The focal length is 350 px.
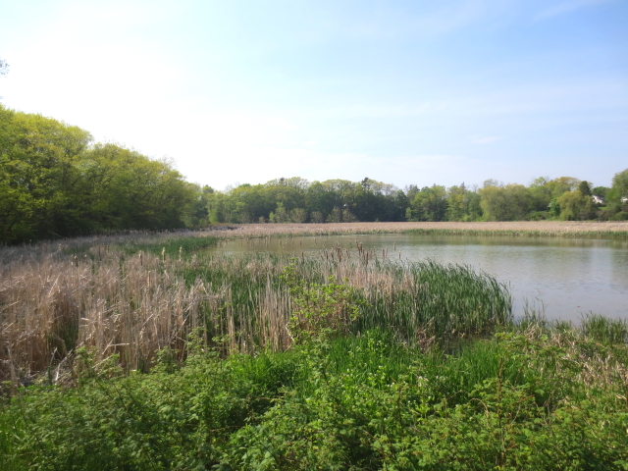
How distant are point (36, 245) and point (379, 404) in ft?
52.0

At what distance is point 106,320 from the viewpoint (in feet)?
14.6

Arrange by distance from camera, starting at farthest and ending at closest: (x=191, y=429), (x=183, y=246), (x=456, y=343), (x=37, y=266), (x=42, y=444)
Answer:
1. (x=183, y=246)
2. (x=37, y=266)
3. (x=456, y=343)
4. (x=191, y=429)
5. (x=42, y=444)

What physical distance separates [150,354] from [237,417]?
2.10 m

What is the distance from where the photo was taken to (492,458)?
2.10m

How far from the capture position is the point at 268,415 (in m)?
2.42

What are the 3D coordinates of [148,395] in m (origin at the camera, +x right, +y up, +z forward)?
(-1.22, -1.18, 2.60)

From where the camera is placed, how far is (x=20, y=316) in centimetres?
435

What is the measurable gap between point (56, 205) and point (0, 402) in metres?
20.1

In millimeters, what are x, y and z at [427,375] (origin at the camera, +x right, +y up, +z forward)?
(1065, -1313, 3309)

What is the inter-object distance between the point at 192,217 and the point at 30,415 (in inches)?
1906

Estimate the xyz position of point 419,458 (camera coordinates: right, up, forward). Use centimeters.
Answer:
(59, -126, 198)

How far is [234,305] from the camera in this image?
6.10m

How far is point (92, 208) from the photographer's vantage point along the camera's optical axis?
23.5 metres

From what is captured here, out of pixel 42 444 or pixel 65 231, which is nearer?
pixel 42 444

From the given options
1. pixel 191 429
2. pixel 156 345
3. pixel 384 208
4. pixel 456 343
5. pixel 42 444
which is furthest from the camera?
pixel 384 208

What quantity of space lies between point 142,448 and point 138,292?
14.6 ft

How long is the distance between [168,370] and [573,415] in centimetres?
368

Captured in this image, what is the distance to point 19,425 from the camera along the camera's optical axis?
7.69ft

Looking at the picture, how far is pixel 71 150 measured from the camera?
74.1ft

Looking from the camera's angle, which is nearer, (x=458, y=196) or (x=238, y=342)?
(x=238, y=342)

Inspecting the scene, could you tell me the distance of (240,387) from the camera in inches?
122

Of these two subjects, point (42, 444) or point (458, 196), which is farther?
point (458, 196)
